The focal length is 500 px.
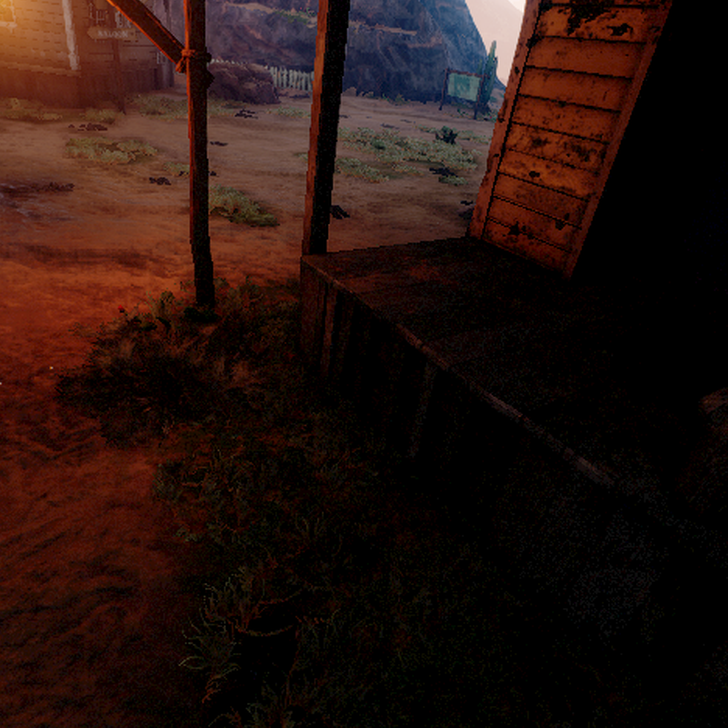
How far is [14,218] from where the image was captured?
257 inches

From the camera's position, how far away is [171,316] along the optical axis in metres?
4.37

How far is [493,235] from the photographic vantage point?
4778 millimetres

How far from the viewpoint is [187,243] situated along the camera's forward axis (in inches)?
258

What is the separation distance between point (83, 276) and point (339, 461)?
3888mm

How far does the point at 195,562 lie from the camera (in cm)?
268

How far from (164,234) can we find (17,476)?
4531 millimetres

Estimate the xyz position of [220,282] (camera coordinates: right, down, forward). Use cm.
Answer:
(-159, -91, 547)

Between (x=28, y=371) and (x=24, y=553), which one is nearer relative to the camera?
(x=24, y=553)

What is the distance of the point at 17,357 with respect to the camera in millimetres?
3995

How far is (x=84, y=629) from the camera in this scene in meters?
2.31

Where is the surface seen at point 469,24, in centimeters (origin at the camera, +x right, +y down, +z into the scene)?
(1047, -3401, 4898)

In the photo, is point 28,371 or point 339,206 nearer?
point 28,371

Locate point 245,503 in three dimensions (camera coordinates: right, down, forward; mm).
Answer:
(-702, 816, 2945)

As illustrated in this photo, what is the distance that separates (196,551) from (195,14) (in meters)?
3.77

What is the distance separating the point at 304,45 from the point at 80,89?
18347mm

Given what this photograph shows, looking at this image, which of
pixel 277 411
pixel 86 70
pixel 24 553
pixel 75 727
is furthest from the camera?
pixel 86 70

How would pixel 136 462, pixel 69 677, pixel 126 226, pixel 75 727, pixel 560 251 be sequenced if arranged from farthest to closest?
pixel 126 226
pixel 560 251
pixel 136 462
pixel 69 677
pixel 75 727

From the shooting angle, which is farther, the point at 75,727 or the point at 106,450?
the point at 106,450

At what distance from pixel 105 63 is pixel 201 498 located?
1701 centimetres

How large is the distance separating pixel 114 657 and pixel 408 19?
3898 cm

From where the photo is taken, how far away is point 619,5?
345cm

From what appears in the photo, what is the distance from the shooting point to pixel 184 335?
429 cm
